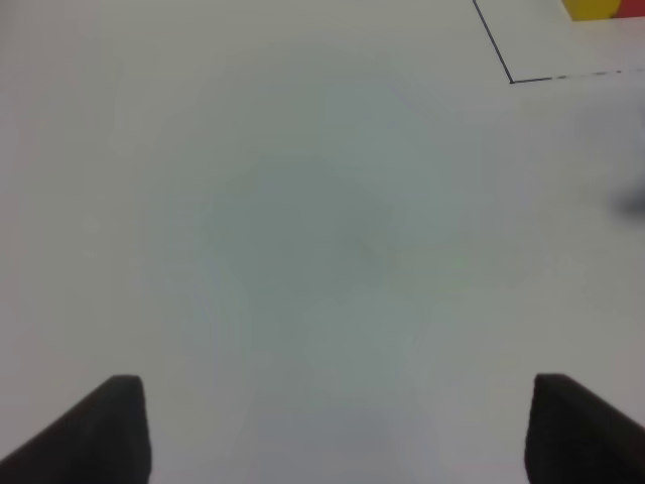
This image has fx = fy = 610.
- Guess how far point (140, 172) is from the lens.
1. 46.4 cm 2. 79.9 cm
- 1
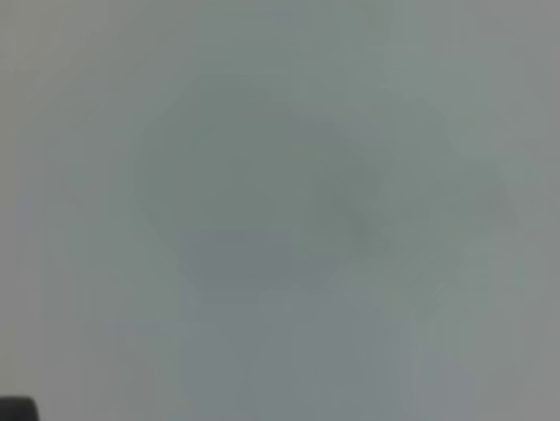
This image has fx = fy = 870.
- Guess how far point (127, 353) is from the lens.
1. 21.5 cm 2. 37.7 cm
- 2
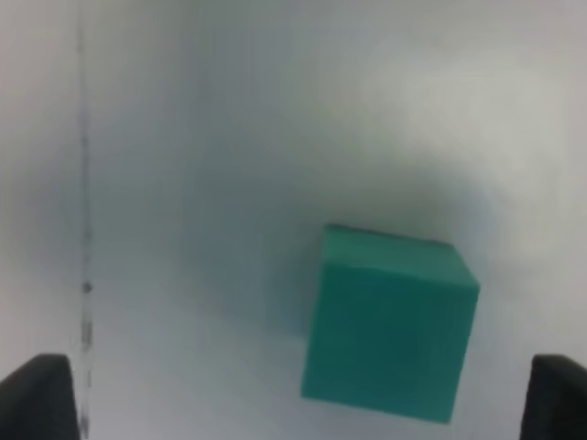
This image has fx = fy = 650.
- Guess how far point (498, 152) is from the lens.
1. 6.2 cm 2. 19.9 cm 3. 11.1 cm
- 2
